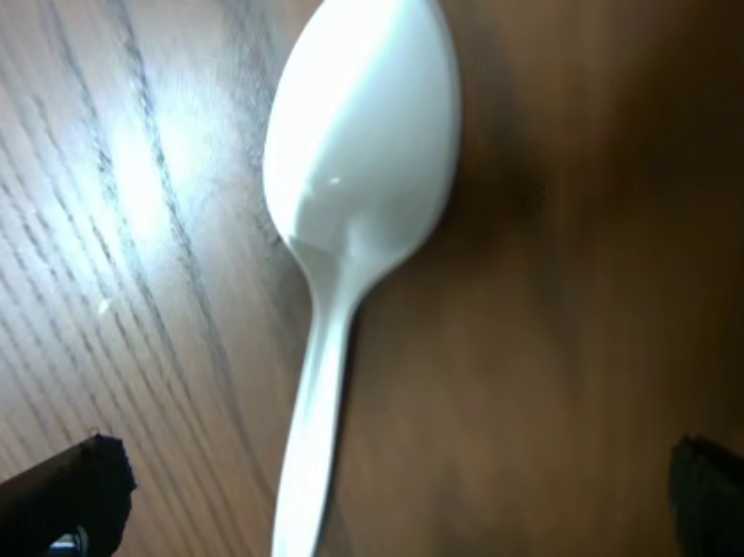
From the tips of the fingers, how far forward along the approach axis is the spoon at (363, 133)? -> I'd say 4.5 centimeters.
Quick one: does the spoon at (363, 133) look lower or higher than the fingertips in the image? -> The spoon at (363, 133) is higher in the image.
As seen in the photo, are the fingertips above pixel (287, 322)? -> No.
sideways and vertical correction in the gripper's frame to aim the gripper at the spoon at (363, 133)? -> It's 0.5 centimeters to the left and 4.5 centimeters up in the gripper's frame.
